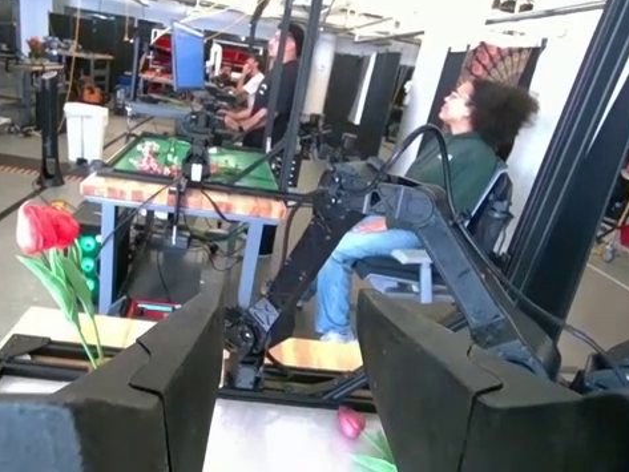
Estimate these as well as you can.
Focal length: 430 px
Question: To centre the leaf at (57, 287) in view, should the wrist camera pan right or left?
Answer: left

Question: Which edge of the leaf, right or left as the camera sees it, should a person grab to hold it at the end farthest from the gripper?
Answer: left

